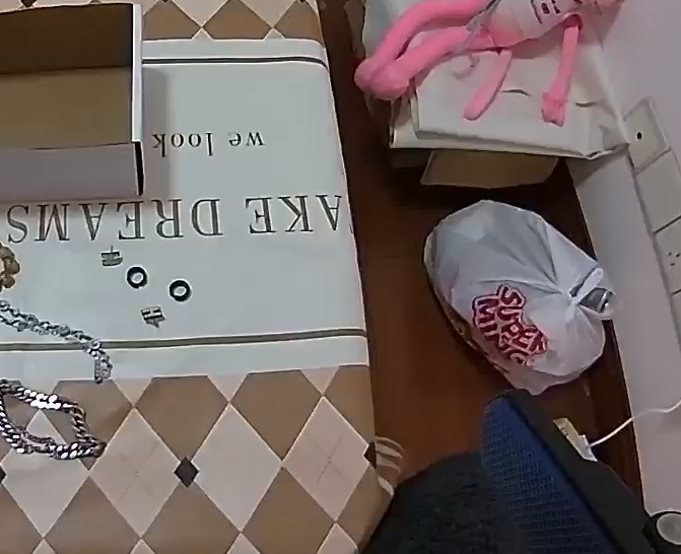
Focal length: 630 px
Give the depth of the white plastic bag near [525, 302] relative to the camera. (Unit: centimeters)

roughly 79 cm

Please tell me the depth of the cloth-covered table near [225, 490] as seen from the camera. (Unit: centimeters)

roughly 37 cm

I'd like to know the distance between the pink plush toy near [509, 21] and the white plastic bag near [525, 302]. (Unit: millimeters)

roughly 411 mm

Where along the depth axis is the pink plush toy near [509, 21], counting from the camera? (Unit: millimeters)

roughly 858 mm

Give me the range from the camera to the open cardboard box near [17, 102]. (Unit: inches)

roughly 16 in

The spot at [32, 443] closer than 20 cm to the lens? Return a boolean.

false

